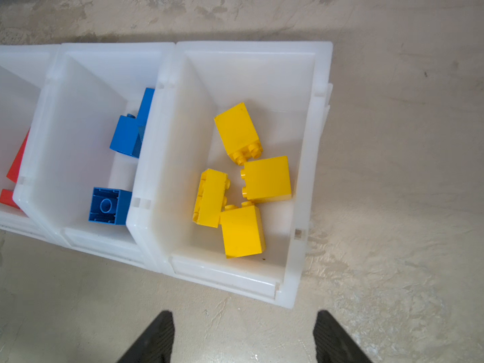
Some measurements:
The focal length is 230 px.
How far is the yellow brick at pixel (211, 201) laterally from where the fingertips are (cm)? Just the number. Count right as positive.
-3

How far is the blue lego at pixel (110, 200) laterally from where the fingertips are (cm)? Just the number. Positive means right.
-13

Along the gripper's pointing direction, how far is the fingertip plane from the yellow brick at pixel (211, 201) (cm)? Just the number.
12

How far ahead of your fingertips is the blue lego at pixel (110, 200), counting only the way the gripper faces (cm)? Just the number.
14

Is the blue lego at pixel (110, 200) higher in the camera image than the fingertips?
Yes.

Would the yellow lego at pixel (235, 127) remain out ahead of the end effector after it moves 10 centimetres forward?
Yes.

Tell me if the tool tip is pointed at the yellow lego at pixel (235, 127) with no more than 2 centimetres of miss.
No.

